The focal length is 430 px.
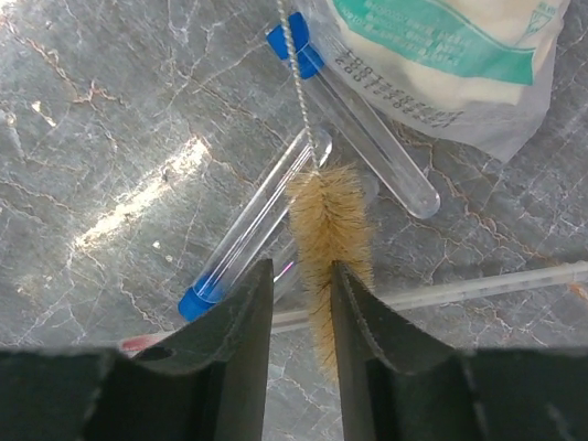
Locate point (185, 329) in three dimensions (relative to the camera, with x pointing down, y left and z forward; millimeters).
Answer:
(23, 22, 91)

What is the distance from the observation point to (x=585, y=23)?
0.136 meters

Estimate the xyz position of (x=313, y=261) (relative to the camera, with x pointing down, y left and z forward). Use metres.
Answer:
(0.014, -0.007, 0.148)

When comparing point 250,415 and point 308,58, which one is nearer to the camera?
point 250,415

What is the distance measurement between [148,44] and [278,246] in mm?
83

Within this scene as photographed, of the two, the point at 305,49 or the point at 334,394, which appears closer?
the point at 305,49

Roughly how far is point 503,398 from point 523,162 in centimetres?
14.8

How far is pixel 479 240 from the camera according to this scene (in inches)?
6.76

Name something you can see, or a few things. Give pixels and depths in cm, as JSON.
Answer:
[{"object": "tan brush", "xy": [329, 222], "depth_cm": 14.3}]

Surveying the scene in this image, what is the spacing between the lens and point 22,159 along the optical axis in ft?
0.482

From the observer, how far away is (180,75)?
13.7cm

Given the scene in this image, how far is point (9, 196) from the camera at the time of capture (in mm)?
153

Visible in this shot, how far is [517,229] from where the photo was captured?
0.171 metres

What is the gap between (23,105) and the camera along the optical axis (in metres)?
0.139

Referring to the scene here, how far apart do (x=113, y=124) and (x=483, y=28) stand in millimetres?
115

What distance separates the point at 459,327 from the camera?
7.57 inches

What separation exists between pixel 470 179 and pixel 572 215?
0.159 ft

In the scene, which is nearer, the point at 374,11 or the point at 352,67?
the point at 374,11
